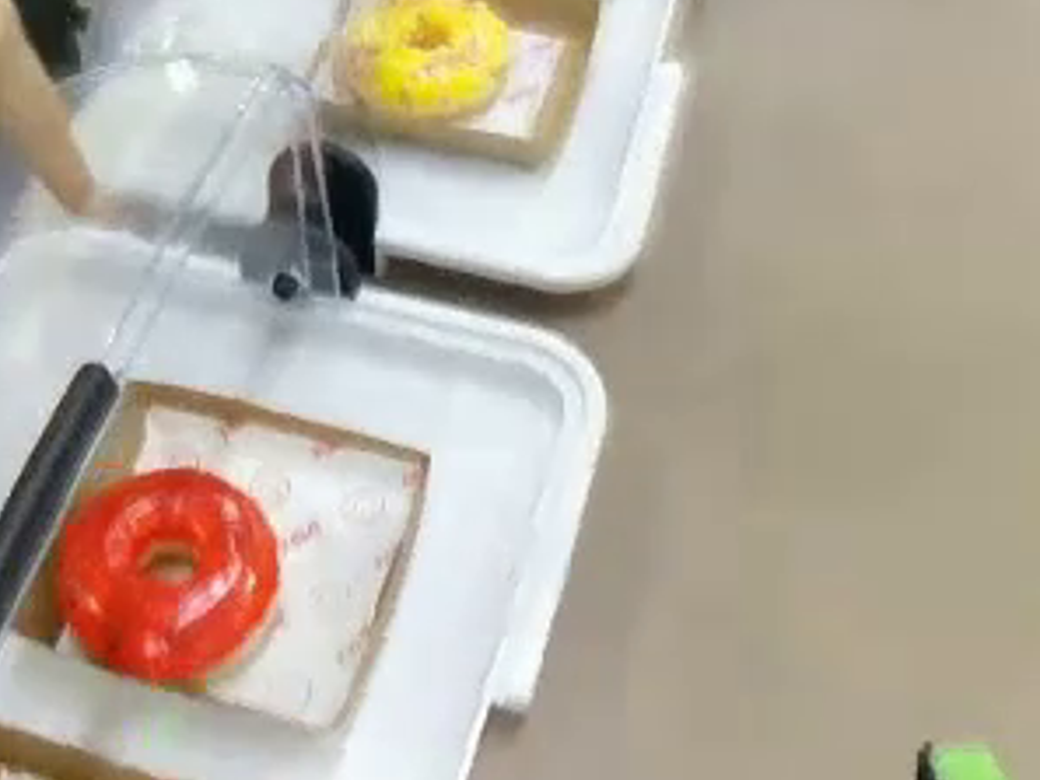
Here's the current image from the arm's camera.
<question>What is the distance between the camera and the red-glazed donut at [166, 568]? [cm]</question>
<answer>51.1 cm.</answer>
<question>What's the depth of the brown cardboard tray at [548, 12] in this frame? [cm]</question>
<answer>72.1 cm.</answer>
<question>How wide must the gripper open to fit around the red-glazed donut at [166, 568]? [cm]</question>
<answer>8.8 cm.</answer>
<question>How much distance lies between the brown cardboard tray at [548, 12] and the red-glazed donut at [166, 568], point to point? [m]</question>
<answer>0.408 m.</answer>
